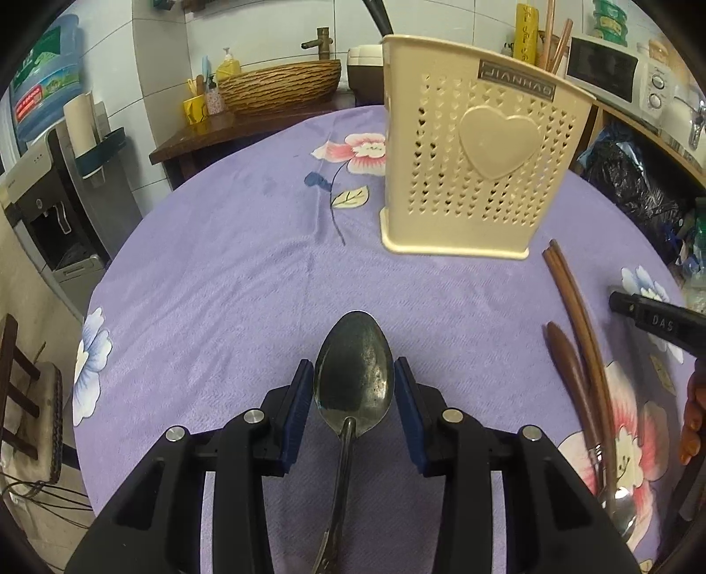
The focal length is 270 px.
point (x=391, y=414) compared to point (x=403, y=190), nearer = Point (x=391, y=414)
camera-to-point (x=421, y=82) distance = 10.5 centimeters
sensor-to-point (x=303, y=217) distance = 23.1 centimeters
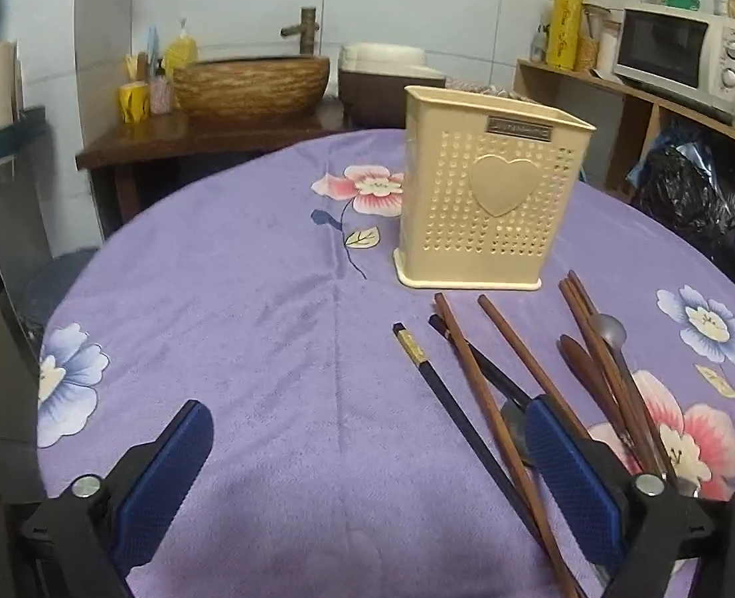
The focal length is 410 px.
point (x=334, y=363) compared to point (x=156, y=597), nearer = Point (x=156, y=597)
camera-to-point (x=591, y=513) distance = 6.7 centimeters
sensor-to-point (x=589, y=420) distance = 22.9 centimeters
